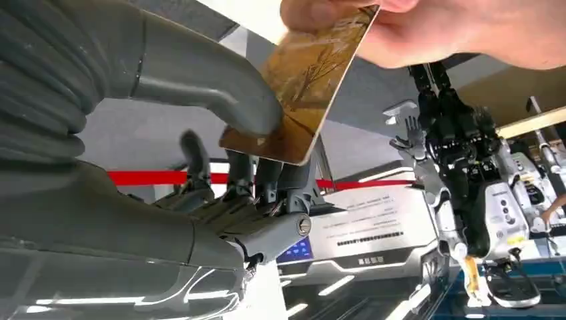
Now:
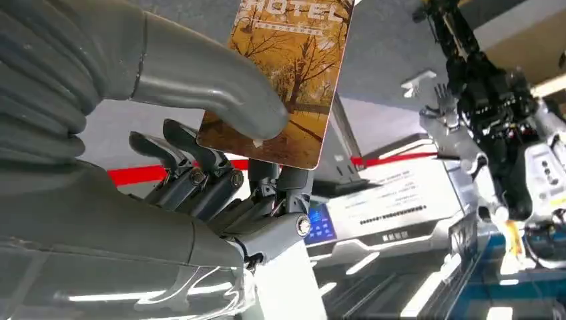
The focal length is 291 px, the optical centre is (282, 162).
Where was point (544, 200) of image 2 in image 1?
[501, 238]
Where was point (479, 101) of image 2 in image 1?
[446, 136]
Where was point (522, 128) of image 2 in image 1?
[485, 166]
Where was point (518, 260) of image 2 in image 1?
[475, 296]
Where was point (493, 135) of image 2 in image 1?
[457, 170]
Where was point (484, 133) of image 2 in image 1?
[449, 167]
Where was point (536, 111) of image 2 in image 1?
[499, 151]
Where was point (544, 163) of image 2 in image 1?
[503, 202]
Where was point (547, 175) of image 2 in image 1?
[505, 213]
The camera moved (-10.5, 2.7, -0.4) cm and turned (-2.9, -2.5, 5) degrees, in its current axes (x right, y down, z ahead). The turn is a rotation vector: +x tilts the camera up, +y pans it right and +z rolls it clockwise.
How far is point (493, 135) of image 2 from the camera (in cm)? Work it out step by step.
In image 1: (457, 170)
Lens distortion: small
Corrected for the turn = (457, 170) rotated by (2.9, 2.5, -5) degrees = (474, 139)
Shift in x = 474 - 493 = -19 px
Pixels from centre = 474 - 282 = 192 px
Depth = (focal length * move right - pixels from centre * move ahead) / shift = (291 * (-10.5) - 192 * (-0.4)) / (-19) = (-3055.5 - (-76.8)) / (-19) = -2978.7 / (-19) = 156.8 cm
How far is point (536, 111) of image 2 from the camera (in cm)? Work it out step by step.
In image 1: (499, 151)
Lens distortion: small
Corrected for the turn = (499, 151) rotated by (2.9, 2.5, -5) degrees = (518, 115)
Shift in x = 518 - 536 = -18 px
Pixels from centre = 518 - 282 = 236 px
Depth = (focal length * move right - pixels from centre * move ahead) / shift = (291 * (-10.5) - 236 * (-0.4)) / (-18) = (-3055.5 - (-94.4)) / (-18) = -2961.1 / (-18) = 164.5 cm
